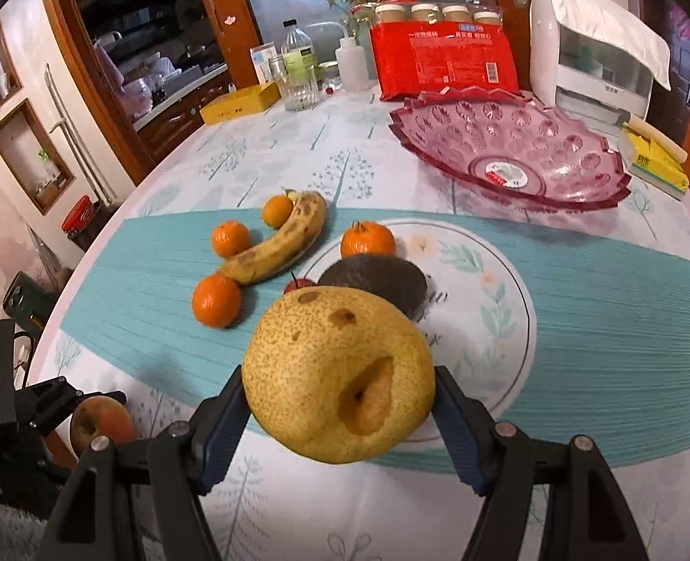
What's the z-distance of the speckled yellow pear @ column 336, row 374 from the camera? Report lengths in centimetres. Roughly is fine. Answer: 8 centimetres
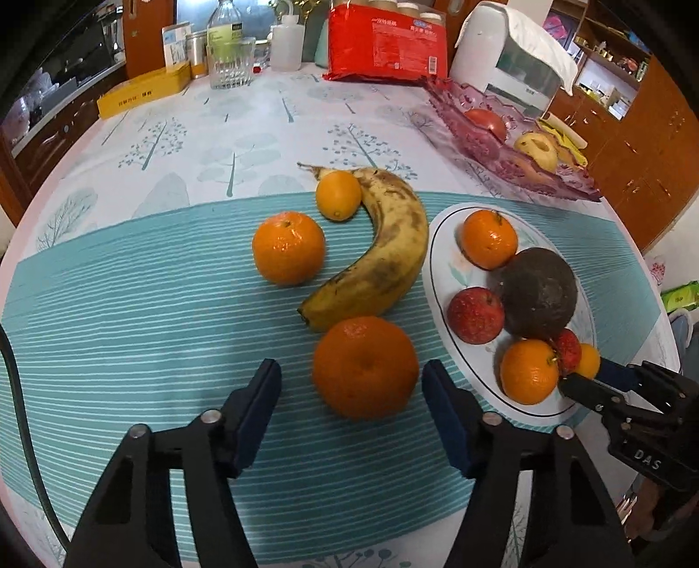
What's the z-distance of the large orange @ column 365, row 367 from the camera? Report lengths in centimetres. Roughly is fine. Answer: 10 centimetres
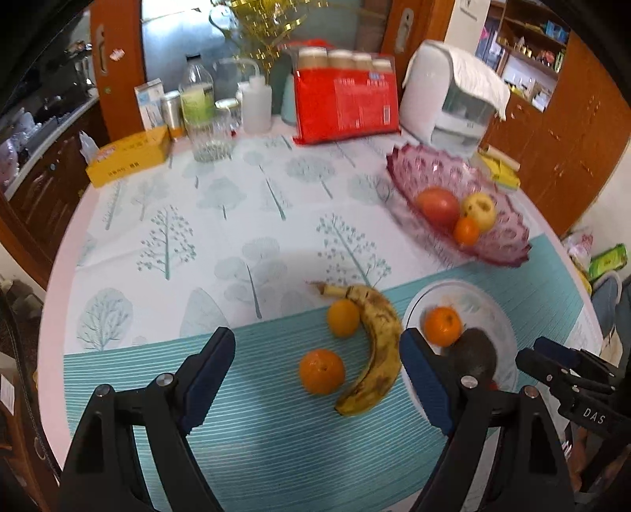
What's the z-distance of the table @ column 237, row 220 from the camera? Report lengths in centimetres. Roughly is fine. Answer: 31 centimetres
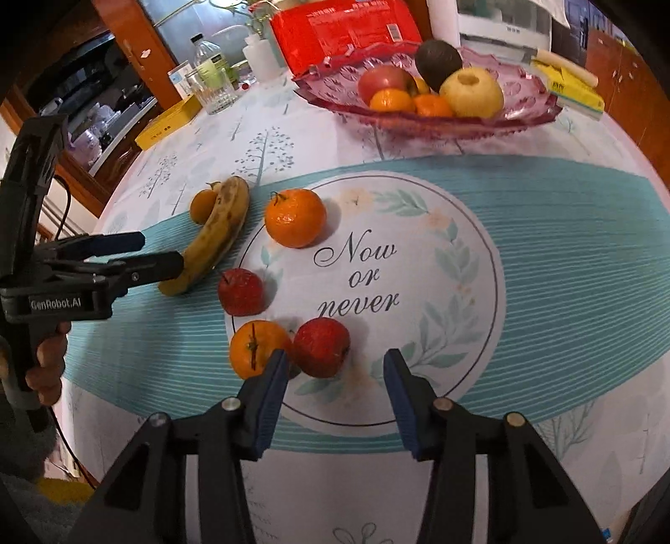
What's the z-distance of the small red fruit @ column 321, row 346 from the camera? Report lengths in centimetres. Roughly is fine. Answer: 13 centimetres
